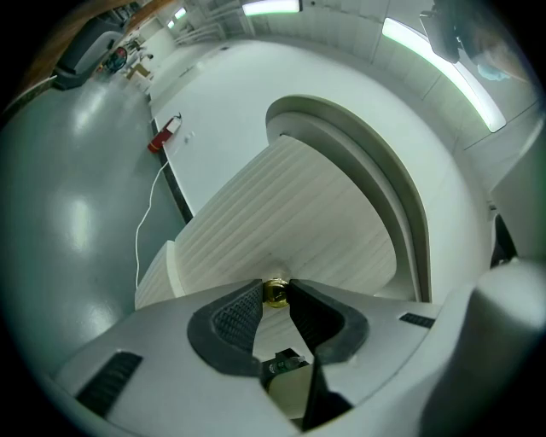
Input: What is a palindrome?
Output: It is a word or phrase that reads the same forwards and backwards.
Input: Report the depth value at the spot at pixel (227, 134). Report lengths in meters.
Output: 0.844 m.
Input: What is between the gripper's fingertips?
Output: A shiny gold-coloured knob
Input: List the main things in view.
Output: Gripper, brass knob, pale door, red object, white cord, ceiling lights, chair
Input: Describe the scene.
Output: A fisheye view shows a gripper with black fingers at a brass knob on a pale, grooved wooden door or panel. Around it are white surfaces and a shiny grey floor with a white cord and a red object near the wall. Bright ceiling lights shine at the top, and a dark chair is at the upper left.
